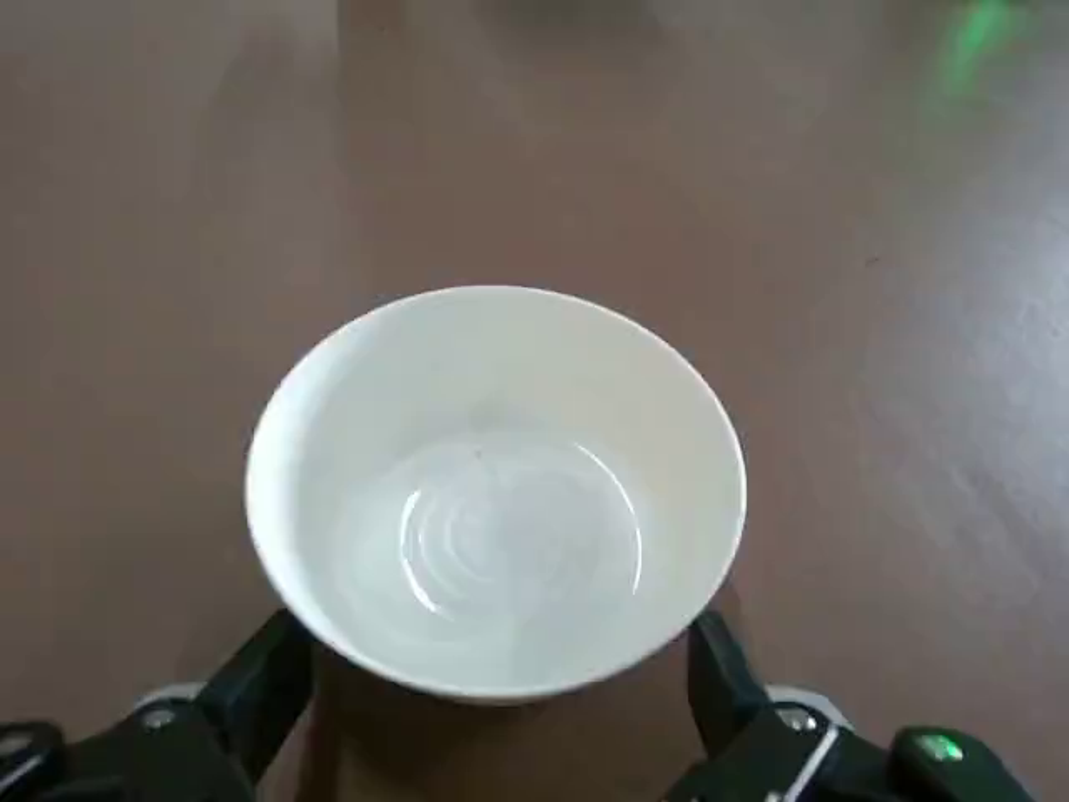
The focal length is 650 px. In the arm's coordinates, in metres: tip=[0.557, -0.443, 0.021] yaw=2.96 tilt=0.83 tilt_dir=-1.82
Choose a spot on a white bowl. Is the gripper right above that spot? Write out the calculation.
White bowl: at (495, 480)
Spot straight below the gripper: (502, 629)
Offset right in the image ≈ -0.004 m
Offset up in the image ≈ 0.041 m
Image right, in the arm's axes = (cos(yaw), sin(yaw)) = (cos(2.96), sin(2.96)) = (-0.984, 0.181)
Image up, in the arm's axes = (-sin(yaw), cos(yaw)) = (-0.181, -0.984)
Move = offset right × image right + offset up × image up = -0.004 × (-0.984, 0.181) + 0.041 × (-0.181, -0.984) = (-0.003, -0.041) m
New position = tip + move = (0.557, -0.443) + (-0.003, -0.041) = (0.554, -0.484) m
Distance to move = √((-0.003)² + (-0.041)²) = 0.041 m
Lined up (within 0.02 m)? 0.041 ≥ 0.02, so no
